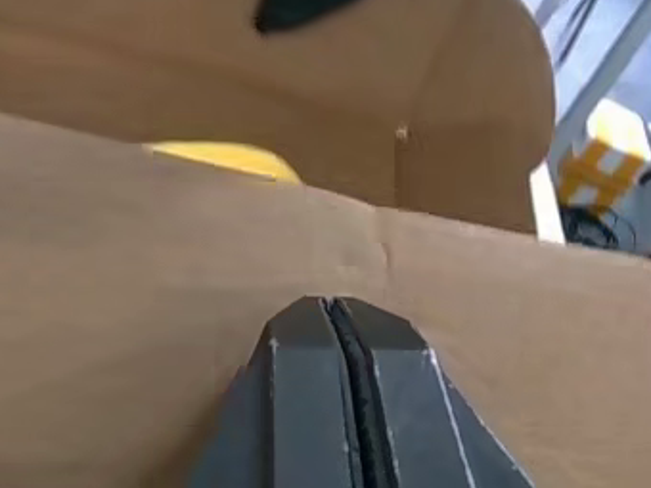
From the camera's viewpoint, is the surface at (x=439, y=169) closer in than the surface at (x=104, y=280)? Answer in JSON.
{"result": false}
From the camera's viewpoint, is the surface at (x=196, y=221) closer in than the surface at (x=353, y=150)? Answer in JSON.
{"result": true}
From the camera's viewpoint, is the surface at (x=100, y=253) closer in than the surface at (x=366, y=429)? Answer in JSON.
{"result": false}
